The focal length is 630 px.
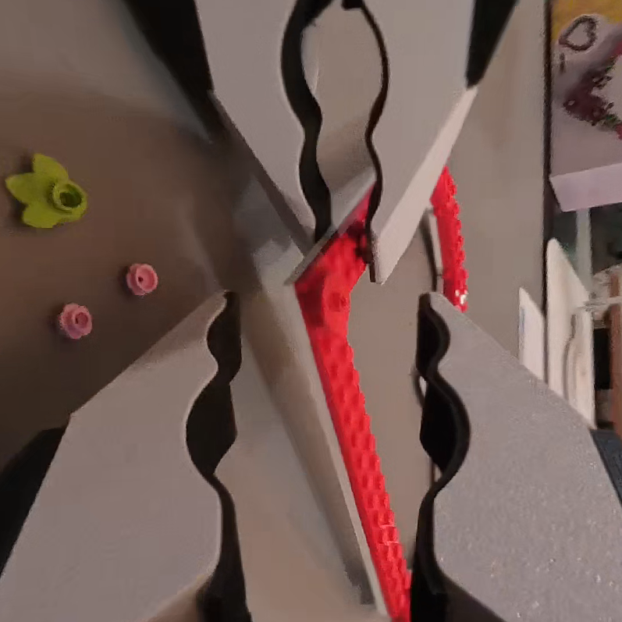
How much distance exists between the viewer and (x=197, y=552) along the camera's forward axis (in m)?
0.07

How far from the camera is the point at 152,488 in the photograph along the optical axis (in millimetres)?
83

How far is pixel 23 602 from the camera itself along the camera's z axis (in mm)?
68

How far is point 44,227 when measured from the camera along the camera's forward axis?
13.6cm

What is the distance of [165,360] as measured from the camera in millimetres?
110

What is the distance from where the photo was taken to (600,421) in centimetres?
182.1

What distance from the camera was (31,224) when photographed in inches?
5.10

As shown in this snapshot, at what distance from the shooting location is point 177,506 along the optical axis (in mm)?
80

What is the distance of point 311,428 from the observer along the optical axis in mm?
208

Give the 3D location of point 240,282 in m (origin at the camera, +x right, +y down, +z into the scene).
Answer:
(-0.021, -0.007, 0.188)
